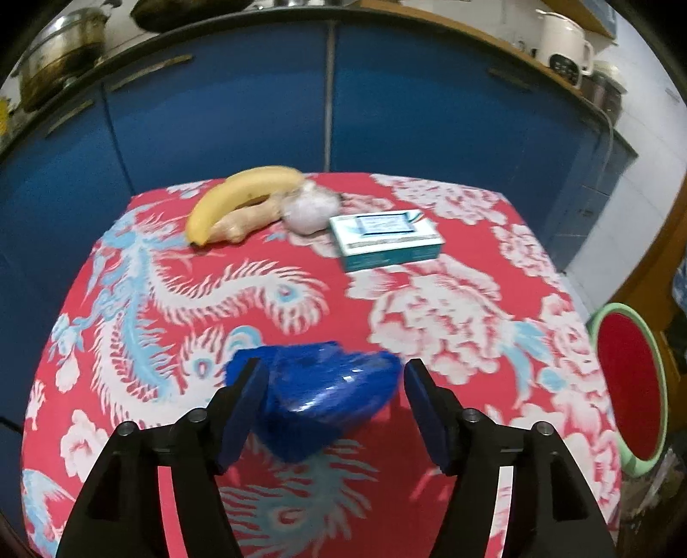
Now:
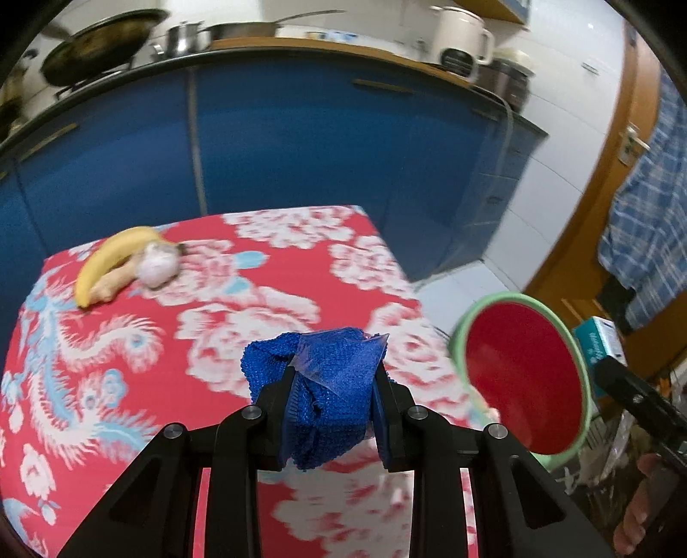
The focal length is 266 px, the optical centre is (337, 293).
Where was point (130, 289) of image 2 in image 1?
[268, 232]
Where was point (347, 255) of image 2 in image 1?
[508, 239]
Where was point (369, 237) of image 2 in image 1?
[520, 226]
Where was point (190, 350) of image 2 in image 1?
[370, 312]
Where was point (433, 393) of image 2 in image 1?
[588, 384]
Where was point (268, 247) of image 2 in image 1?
[433, 215]
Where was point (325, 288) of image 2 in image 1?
[499, 267]
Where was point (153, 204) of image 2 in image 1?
[273, 155]
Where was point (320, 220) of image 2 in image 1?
[473, 199]
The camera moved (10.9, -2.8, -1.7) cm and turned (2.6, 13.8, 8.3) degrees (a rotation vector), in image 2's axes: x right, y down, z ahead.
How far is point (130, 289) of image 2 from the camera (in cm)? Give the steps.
Same point in image 1: (268, 232)
Lens distortion: too large to triangulate
Estimated depth ≈ 23.7 cm
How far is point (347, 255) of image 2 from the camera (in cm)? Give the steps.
Same point in image 1: (508, 239)
Lens distortion: too large to triangulate
Estimated depth ≈ 31.5 cm
